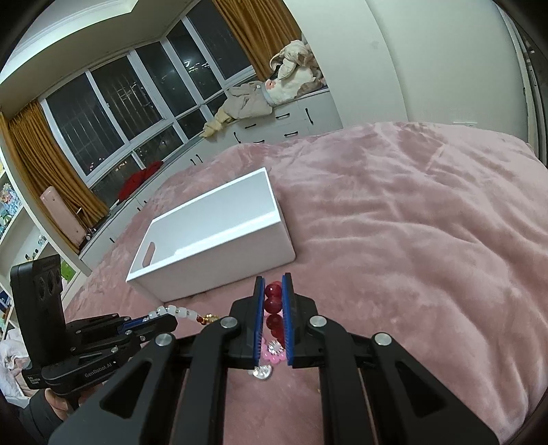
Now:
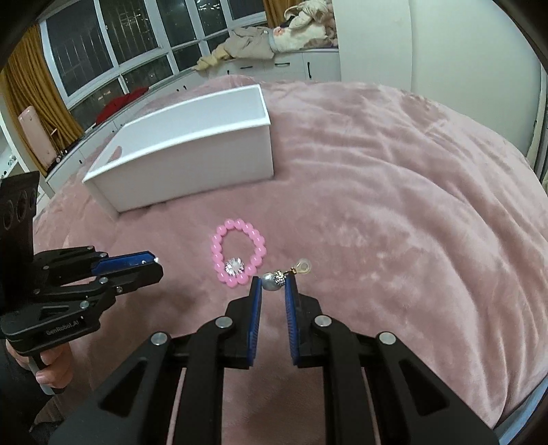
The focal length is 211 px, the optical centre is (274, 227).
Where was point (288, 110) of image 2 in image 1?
[298, 182]
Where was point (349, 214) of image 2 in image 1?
[364, 289]
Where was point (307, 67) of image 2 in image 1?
[306, 114]
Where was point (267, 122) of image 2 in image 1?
[279, 219]
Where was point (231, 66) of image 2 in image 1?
[235, 127]
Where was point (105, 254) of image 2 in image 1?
moved
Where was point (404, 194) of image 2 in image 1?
[412, 255]
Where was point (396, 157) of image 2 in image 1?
[402, 213]
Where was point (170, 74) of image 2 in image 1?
[180, 143]
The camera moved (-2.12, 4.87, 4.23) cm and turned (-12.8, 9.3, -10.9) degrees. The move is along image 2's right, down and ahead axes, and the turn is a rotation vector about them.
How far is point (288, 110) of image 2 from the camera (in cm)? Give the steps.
In image 1: (298, 182)
Lens distortion: too large to triangulate
Estimated depth ≈ 39.2 cm
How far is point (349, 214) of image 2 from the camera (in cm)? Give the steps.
In image 1: (364, 289)
Lens distortion: too large to triangulate
Estimated depth ≈ 21.2 cm
